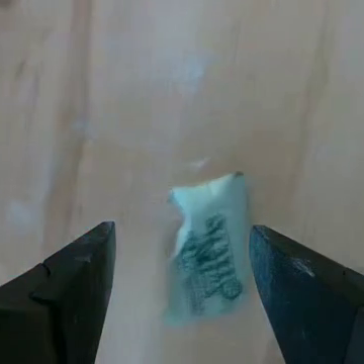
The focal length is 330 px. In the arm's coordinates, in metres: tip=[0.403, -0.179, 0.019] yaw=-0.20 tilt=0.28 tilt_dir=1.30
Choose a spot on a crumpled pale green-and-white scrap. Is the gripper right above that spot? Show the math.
Crumpled pale green-and-white scrap: at (209, 260)
Spot straight below the gripper: (185, 234)
Error right in the image ~ 0.009 m
Error up in the image ~ -0.010 m
Image right, in the arm's axes = (cos(yaw), sin(yaw)) = (cos(-0.20), sin(-0.20)) = (0.980, -0.199)
Image up, in the arm's axes = (-sin(yaw), cos(yaw)) = (0.199, 0.980)
Move = error right * image right + error up * image up = 0.009 * (0.980, -0.199) + (-0.010) * (0.199, 0.980) = (0.007, -0.012) m
Goal = tip + move = (0.403, -0.179) + (0.007, -0.012) = (0.410, -0.191) m
Length of the move = sqrt(0.007**2 + (-0.012)**2) = 0.014 m
Lined up (within 0.02 m)? 0.014 < 0.02, so yes
